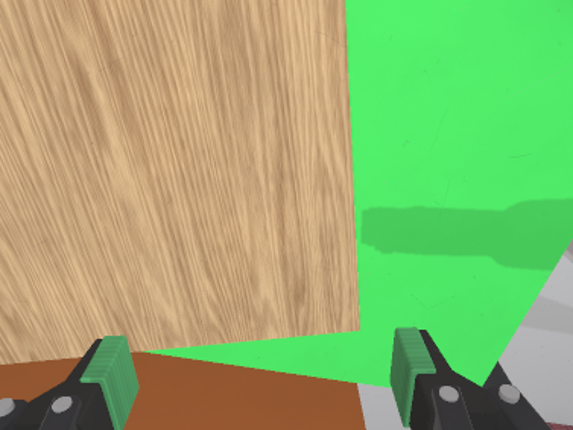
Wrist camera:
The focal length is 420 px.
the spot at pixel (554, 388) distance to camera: 134.0 centimetres
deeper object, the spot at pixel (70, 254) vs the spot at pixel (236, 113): the spot at pixel (70, 254)
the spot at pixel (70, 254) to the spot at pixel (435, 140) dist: 21.8 centimetres
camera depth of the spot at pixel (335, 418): 53.6 centimetres
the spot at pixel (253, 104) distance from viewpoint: 20.9 centimetres
